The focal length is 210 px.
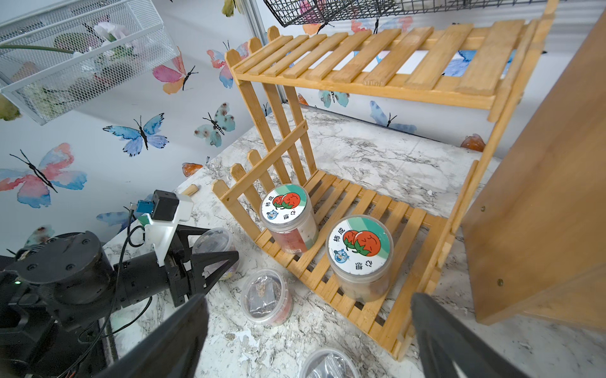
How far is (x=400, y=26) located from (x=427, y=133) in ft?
0.748

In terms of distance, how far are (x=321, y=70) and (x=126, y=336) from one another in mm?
520

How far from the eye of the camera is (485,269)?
271 mm

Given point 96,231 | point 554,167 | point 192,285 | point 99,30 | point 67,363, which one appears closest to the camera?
point 554,167

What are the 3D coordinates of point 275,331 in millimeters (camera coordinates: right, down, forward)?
(-45, 208, 328)

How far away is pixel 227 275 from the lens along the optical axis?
0.379 m

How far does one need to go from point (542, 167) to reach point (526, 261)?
0.085m

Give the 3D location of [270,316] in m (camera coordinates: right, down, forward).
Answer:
(-0.045, 0.160, 0.282)

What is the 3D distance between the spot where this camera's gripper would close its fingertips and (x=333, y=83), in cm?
16.9

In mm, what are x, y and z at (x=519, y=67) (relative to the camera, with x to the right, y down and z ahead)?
(131, -68, 129)

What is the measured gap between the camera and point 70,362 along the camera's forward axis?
0.347 metres

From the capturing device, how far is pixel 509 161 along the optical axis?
0.818ft

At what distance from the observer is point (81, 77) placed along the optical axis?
36.2cm

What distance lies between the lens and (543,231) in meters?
0.186

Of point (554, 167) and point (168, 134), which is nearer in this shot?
point (554, 167)

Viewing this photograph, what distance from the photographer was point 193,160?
0.716 meters

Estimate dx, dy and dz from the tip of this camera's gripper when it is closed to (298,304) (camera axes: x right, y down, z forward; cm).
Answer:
(-1.0, 12.7, 25.0)

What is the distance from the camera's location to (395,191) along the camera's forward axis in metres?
0.435

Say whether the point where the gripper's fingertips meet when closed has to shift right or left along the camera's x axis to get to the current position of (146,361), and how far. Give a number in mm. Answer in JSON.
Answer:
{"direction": "left", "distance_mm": 48}

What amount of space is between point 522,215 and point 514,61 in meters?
0.157

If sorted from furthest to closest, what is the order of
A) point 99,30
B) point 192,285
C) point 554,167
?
point 99,30 → point 192,285 → point 554,167

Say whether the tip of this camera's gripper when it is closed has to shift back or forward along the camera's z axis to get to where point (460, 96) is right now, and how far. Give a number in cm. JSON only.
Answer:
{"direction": "forward", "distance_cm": 3.9}

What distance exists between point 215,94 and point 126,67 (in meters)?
0.304

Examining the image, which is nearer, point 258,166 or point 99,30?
point 258,166

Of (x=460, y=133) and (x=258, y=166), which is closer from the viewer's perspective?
(x=258, y=166)

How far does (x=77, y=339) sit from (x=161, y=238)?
0.287 metres

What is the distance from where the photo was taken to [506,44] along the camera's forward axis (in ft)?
0.487
